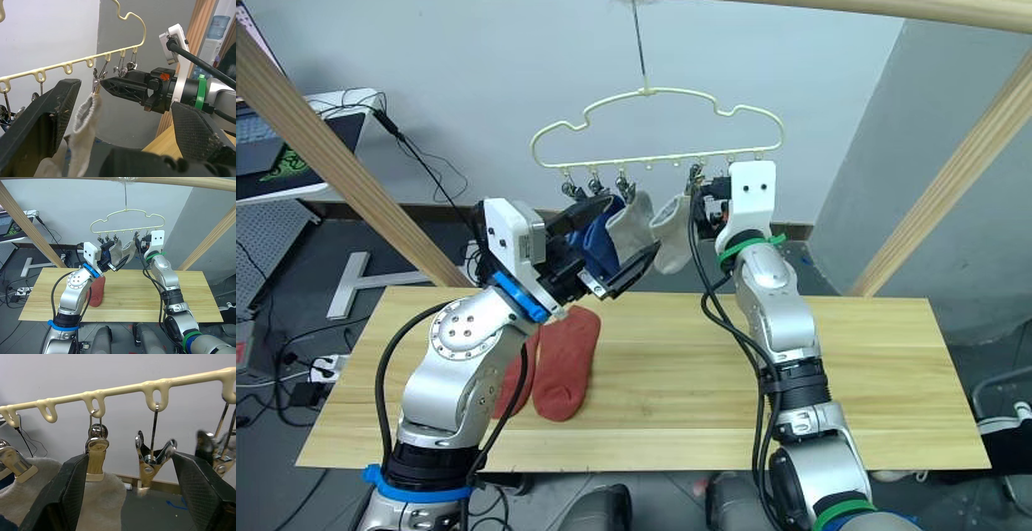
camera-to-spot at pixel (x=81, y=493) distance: 8.4 cm.
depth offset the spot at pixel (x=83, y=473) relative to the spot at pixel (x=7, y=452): -2.5 cm.
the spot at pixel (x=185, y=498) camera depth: 8.3 cm.
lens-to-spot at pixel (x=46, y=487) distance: 6.6 cm.
